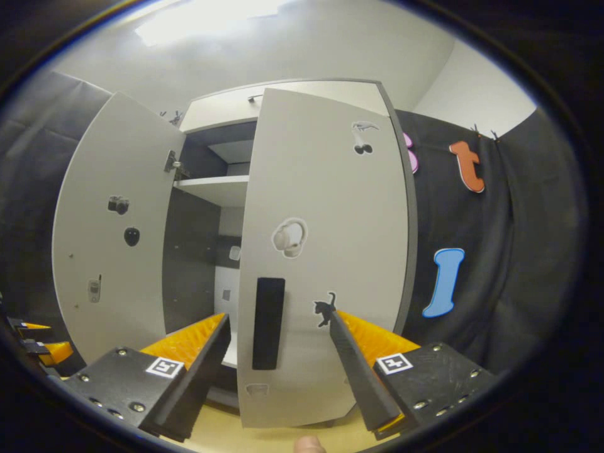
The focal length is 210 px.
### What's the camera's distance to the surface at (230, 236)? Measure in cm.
64.1 centimeters

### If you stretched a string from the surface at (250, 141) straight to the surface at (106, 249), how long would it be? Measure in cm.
45.4 centimeters

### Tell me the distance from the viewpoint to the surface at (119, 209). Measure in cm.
24.7 centimeters

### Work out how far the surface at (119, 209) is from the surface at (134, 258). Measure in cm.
11.5 centimeters

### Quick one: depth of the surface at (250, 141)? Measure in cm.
49.7 centimeters

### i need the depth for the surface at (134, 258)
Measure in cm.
28.8 centimeters

